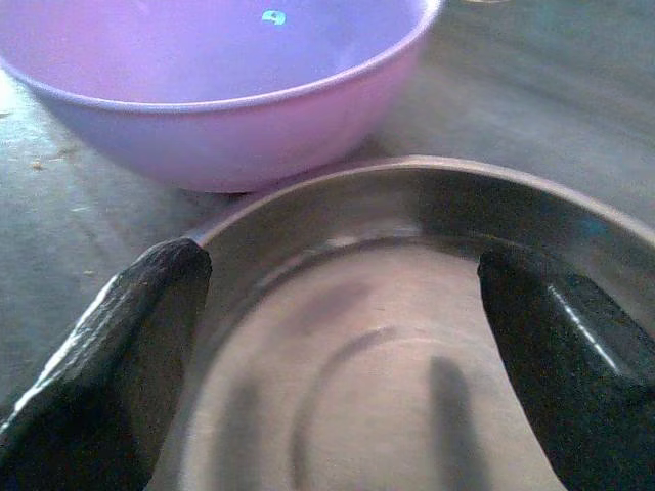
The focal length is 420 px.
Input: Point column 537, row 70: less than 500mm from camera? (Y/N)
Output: Y
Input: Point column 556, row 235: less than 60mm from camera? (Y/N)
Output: N
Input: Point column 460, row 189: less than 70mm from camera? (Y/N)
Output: N
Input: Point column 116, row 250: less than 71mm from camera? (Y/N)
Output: N
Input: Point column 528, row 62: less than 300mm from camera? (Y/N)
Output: Y
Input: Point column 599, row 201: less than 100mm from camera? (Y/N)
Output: N
